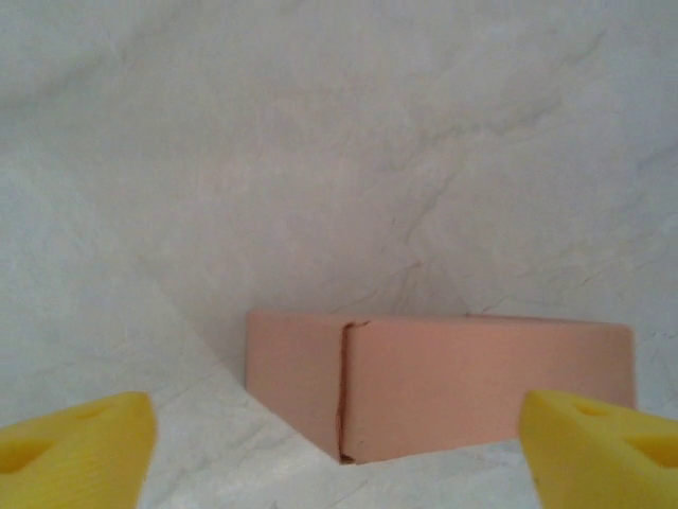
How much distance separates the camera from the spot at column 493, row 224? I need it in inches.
It's about 11.5 inches away.
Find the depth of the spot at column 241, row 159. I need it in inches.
About 8.3 inches from the camera.
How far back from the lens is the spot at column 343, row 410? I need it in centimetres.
12.0 centimetres from the camera.
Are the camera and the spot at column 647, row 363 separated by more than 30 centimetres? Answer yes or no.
yes
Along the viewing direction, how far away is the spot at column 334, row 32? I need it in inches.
Close to 9.5 inches.
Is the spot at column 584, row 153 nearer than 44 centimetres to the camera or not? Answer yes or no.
yes
